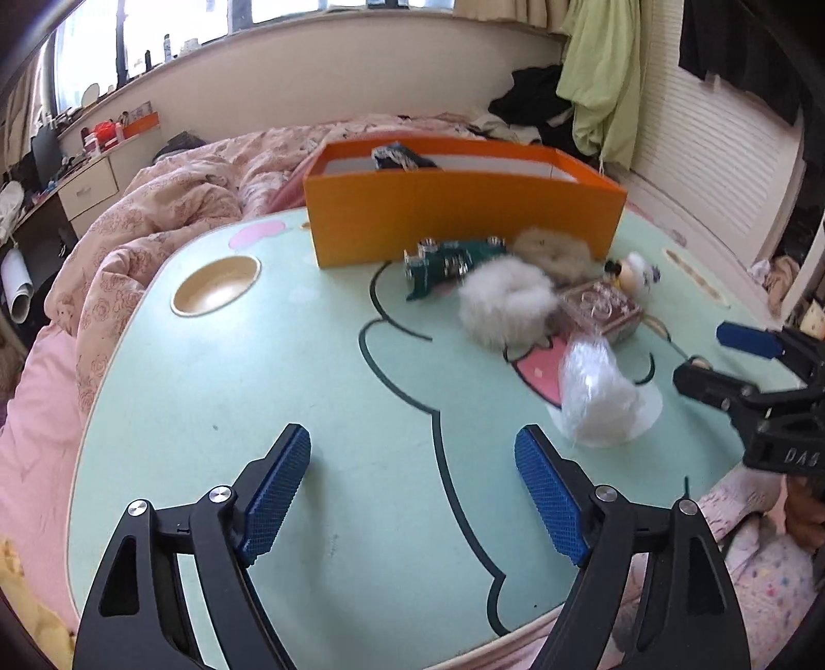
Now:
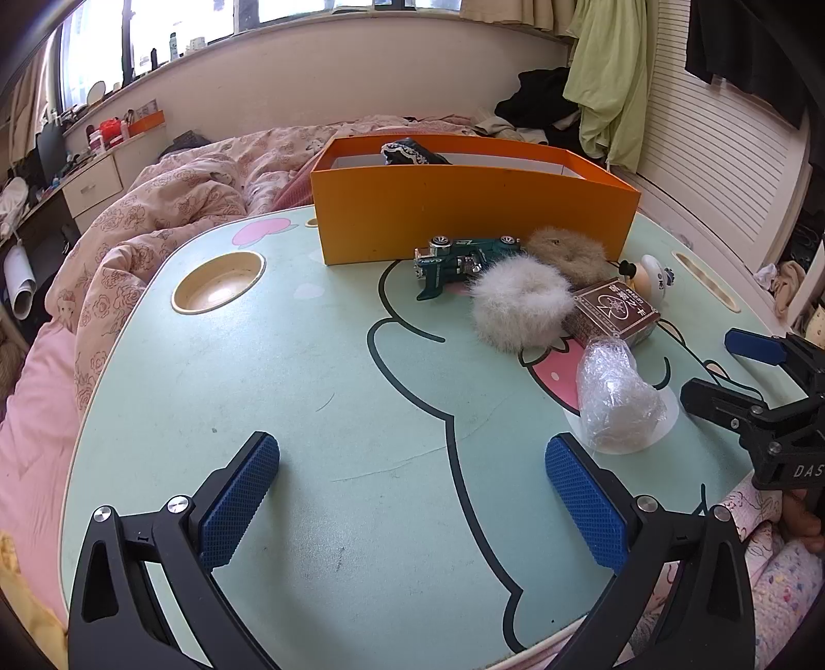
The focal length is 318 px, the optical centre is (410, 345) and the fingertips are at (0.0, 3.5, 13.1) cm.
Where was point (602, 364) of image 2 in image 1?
[581, 361]
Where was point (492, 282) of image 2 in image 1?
[477, 283]
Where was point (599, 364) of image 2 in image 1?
[579, 360]
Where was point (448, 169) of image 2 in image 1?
[437, 173]
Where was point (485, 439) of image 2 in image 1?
[470, 432]
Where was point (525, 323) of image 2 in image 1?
[508, 322]
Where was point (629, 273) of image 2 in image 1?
[614, 271]
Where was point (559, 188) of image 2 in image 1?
[545, 190]
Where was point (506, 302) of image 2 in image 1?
[490, 302]
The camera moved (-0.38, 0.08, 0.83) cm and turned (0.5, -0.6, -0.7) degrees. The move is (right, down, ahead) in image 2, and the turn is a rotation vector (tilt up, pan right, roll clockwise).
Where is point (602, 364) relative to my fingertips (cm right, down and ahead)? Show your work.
In image 1: (581, 361)
Lens distortion: too large to triangulate
Depth by eye ≈ 11.3 cm
Right of the camera ≈ 7.8 cm
Down from the camera ≈ 0.8 cm
Offset = (right, down, depth) - fingertips = (7.8, 0.8, 11.3) - (0.0, 3.5, 13.1) = (7.8, -2.7, -1.8) cm
Between the fingers? no
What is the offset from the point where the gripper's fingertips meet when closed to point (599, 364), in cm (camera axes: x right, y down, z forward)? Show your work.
In image 1: (579, 360)
Lens distortion: too large to triangulate
Depth by eye ≈ 11.4 cm
Right of the camera ≈ 7.8 cm
Down from the camera ≈ 0.8 cm
Offset = (right, down, depth) - fingertips = (7.8, 0.8, 11.4) - (0.0, 3.5, 13.1) = (7.8, -2.7, -1.7) cm
Between the fingers? no
